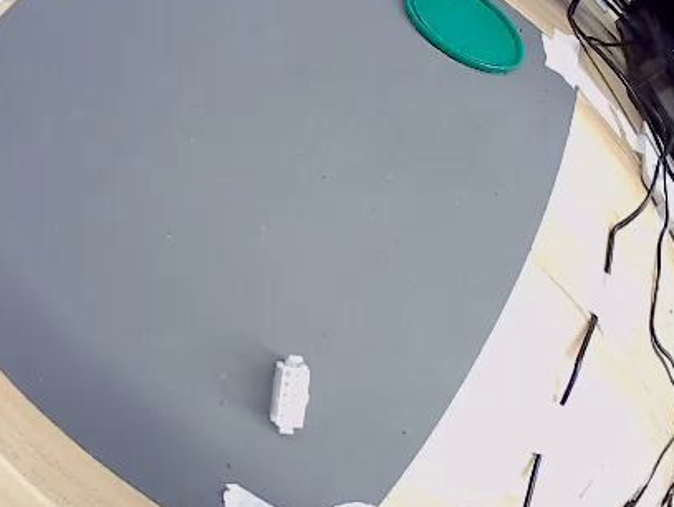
> the lid at column 461, row 22 further than 54 cm from cam
No.
> Next: the spot at pixel column 413, row 189 or the terminal at column 290, row 393, which is closer to the camera?
Between the terminal at column 290, row 393 and the spot at pixel column 413, row 189, the nearer to the camera turns out to be the terminal at column 290, row 393.
> What's the 3D distance the spot at pixel column 416, row 469 to the terminal at column 290, row 393 (centimeters)?
The distance of the spot at pixel column 416, row 469 from the terminal at column 290, row 393 is about 7.9 cm.
> Quick one: depth of the spot at pixel column 370, row 323 (centimeters)?
The distance from the camera to the spot at pixel column 370, row 323 is 20.2 cm.
> Give me the depth of the spot at pixel column 534, row 302. I need it in centimeters.
Looking through the camera, the spot at pixel column 534, row 302 is about 22.2 cm away.
> Checking: how far is the spot at pixel column 413, row 189 from the lid at column 461, row 22 (centimeters)?
Going straight from the spot at pixel column 413, row 189 to the lid at column 461, row 22 covers 13.3 cm.
> depth from camera for the spot at pixel column 123, row 166
I need it in centimeters.
From where the picture was taken, the spot at pixel column 123, row 166 is about 19.2 cm away.
> Let me know the depth of the spot at pixel column 118, row 375. I need it in centimeters.
The photo places the spot at pixel column 118, row 375 at a depth of 17.7 cm.
